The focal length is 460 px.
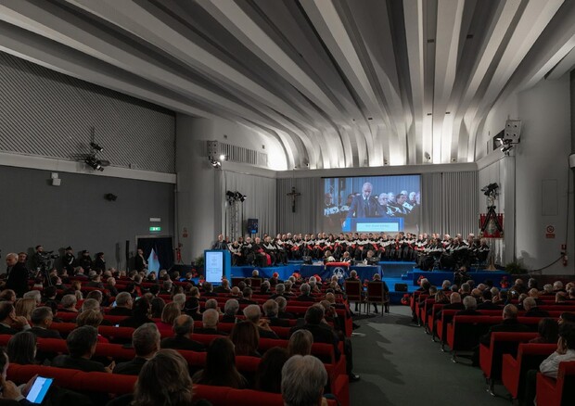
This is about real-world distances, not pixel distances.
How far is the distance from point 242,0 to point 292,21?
1.39m

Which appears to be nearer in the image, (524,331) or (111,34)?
(524,331)

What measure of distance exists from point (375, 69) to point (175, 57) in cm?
540

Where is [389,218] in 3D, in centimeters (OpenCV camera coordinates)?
(458, 69, 2059)

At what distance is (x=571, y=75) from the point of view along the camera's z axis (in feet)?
42.0

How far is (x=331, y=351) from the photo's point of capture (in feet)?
12.6

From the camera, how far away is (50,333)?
388cm

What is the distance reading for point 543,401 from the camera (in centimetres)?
369

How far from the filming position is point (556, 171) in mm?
12938

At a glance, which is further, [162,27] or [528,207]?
[528,207]

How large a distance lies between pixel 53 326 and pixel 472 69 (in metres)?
12.1

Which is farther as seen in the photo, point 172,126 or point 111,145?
point 172,126

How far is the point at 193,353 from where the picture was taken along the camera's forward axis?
3215 millimetres

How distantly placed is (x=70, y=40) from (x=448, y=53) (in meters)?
8.55

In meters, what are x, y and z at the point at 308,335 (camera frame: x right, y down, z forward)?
(0.15, 0.95, 3.26)

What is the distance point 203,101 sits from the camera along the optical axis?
15.2 meters

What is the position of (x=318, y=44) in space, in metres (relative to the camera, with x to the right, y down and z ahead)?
(0.75, -3.84, 11.09)

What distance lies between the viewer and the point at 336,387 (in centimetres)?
352

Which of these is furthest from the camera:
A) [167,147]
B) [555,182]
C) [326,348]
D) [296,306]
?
[167,147]

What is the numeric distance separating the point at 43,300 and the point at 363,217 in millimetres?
16179

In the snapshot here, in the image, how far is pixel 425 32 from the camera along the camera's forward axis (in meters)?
10.6

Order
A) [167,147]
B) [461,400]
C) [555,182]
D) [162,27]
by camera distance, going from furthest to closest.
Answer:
1. [167,147]
2. [555,182]
3. [162,27]
4. [461,400]

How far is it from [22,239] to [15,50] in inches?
193
